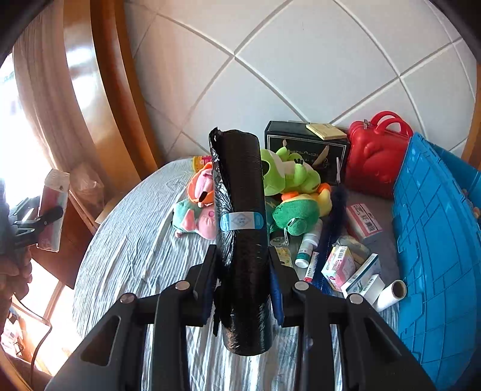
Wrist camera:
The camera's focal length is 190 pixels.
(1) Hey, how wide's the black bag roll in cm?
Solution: 2.9 cm.
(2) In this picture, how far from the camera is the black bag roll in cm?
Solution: 9.3 cm.
